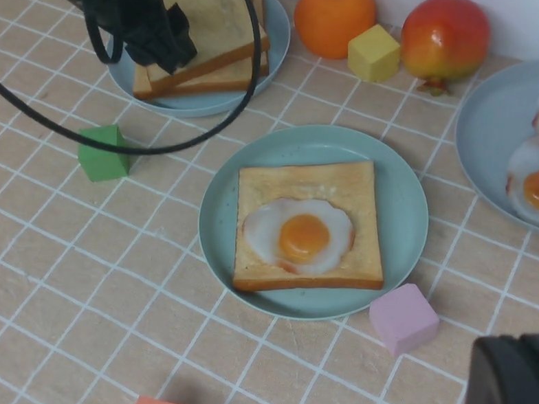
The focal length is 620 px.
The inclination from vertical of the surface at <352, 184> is 88°.
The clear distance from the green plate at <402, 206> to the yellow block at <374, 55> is 7.0 centimeters.
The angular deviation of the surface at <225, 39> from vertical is 89°.
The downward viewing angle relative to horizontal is 56°.
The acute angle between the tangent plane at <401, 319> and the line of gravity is 88°.
